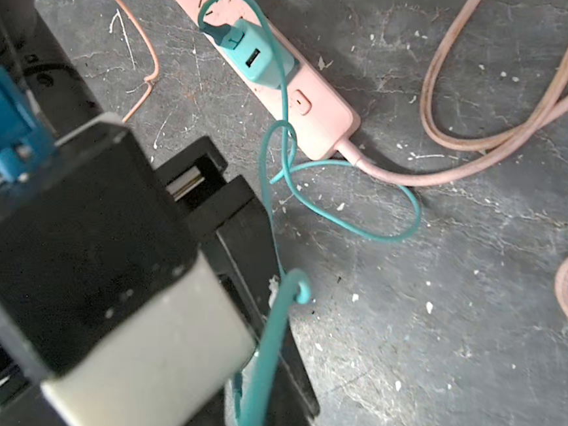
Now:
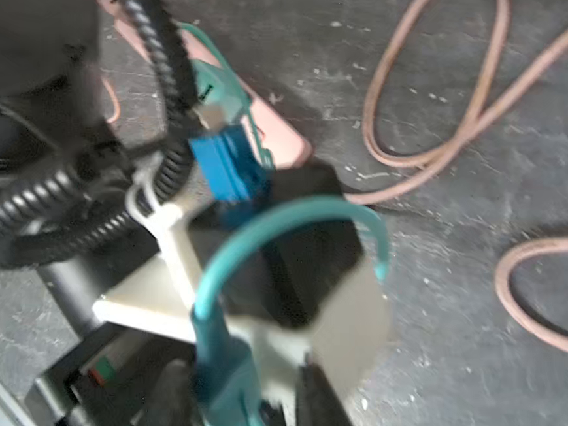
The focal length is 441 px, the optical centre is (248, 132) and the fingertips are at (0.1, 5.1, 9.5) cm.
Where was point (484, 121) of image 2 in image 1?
[562, 107]
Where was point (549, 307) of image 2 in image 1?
out of view
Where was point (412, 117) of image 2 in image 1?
[476, 96]
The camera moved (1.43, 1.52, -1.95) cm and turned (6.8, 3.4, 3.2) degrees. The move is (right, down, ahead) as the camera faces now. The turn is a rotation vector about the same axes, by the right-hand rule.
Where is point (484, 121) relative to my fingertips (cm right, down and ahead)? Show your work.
In image 1: (562, 107)
Lens distortion: small
Without the rotation = (562, 107) rotated by (-6.8, -3.4, -3.2) degrees = (523, 143)
Shift in x = 523 - 484 = 39 px
Pixels from centre = 523 - 248 = 275 px
Depth = (focal length × move right - pixels from centre × move ahead) / shift = (441 × 1.43 - 275 × (-1.95)) / 39 = (630.63 - (-536.25)) / 39 = 1166.88 / 39 = 29.9 cm
Right of the camera = (x - centre x) × depth / focal length = (484 - 248) × 29.9 / 441 = 16.0 cm
Down from the camera = (y - centre y) × depth / focal length = (121 - 132) × 29.9 / 441 = -0.7 cm
From the fingertips = (right, down, depth) - fingertips = (16.0, -0.7, 29.9) - (0.1, 5.1, 9.5) = (15.9, -5.8, 20.4) cm
Between the fingers? no
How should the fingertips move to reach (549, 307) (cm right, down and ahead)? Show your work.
In image 1: out of view, so can't triangulate
Depth ≈ 27.1 cm
Right of the camera ≈ 18.6 cm
Down from the camera ≈ 10.1 cm
From the fingertips = (right, down, depth) - fingertips = (18.6, 10.1, 27.1) - (0.1, 5.1, 9.5) = (18.5, 5.0, 17.6) cm
Between the fingers? no
